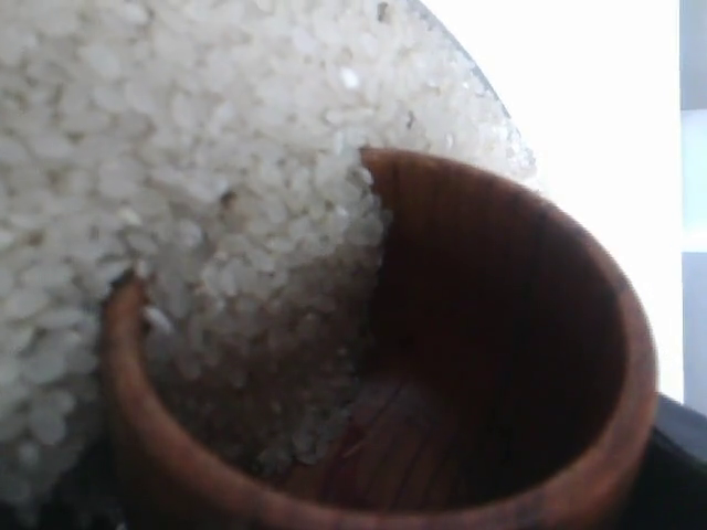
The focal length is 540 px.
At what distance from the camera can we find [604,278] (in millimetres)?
87

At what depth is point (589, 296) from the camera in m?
0.090

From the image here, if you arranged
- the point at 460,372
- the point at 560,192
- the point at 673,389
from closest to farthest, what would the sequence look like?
the point at 460,372 → the point at 560,192 → the point at 673,389

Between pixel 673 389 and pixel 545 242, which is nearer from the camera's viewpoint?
pixel 545 242

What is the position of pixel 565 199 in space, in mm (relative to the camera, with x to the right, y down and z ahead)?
(77, -16, 199)

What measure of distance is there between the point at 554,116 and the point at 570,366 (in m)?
0.127

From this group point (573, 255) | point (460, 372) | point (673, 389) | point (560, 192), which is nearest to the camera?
point (573, 255)

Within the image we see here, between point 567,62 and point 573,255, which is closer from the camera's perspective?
point 573,255

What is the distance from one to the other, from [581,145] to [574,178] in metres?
0.014

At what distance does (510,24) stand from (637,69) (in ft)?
0.296

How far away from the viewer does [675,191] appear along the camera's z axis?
0.853ft

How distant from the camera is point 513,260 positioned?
10.3cm

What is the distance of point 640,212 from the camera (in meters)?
0.238

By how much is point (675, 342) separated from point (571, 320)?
0.206m

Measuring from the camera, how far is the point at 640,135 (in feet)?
0.781

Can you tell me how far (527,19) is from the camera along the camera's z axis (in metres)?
0.187

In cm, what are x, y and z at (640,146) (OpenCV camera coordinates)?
(12.4, -4.2, 23.8)

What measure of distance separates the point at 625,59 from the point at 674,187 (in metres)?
0.070

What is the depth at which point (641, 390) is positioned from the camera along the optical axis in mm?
70

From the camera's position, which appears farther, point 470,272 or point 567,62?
point 567,62

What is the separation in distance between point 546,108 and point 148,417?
17.3cm

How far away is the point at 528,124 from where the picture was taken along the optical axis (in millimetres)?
186

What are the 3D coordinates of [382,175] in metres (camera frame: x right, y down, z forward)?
(0.006, -0.014, 0.109)
